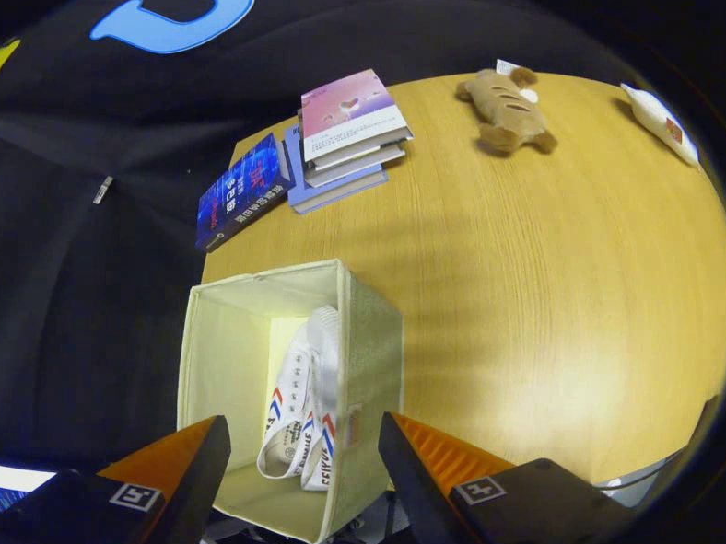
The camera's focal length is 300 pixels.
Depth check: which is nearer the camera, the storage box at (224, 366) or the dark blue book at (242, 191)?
the storage box
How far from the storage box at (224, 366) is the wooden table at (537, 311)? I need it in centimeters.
about 38.0 centimeters
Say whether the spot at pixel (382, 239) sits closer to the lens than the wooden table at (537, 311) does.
no
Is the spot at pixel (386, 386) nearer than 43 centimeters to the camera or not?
yes
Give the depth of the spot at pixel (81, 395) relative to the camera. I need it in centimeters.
about 51.3 centimeters
